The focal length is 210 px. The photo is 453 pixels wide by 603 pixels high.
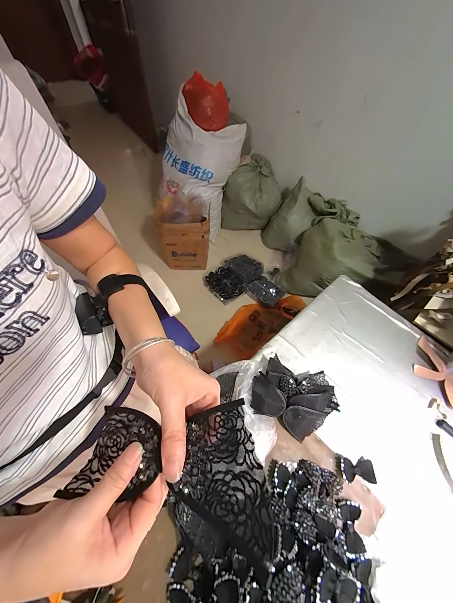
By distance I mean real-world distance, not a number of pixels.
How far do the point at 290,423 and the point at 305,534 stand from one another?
198 mm

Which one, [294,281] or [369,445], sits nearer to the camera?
[369,445]

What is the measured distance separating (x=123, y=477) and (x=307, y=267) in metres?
1.451

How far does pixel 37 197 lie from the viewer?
203 millimetres

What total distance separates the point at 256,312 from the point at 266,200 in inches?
34.90

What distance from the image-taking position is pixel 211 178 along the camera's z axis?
1.469 m

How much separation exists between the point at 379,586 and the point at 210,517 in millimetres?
583

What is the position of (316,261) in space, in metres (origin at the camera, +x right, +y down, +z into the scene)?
(0.575, -0.254, 1.367)

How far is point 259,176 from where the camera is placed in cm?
159.9

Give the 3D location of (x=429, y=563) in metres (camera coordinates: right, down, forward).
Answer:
(0.441, 0.569, 0.466)

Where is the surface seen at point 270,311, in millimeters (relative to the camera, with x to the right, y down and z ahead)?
(295, 69, 1442)

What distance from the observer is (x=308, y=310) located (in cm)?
75.3

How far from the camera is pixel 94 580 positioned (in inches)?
6.21

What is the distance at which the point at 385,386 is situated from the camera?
64.8 cm

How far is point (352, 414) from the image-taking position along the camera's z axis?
1.965 ft

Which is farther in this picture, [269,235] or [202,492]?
[269,235]

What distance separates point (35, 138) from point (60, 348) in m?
0.207

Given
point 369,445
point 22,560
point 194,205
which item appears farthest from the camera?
point 194,205

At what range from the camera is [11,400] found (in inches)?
8.57

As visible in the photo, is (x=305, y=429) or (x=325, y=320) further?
(x=325, y=320)

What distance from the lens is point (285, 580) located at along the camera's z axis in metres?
0.363

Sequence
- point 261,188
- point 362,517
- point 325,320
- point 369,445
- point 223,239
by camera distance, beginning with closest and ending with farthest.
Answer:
point 362,517 → point 369,445 → point 325,320 → point 261,188 → point 223,239

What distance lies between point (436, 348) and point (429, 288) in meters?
0.279
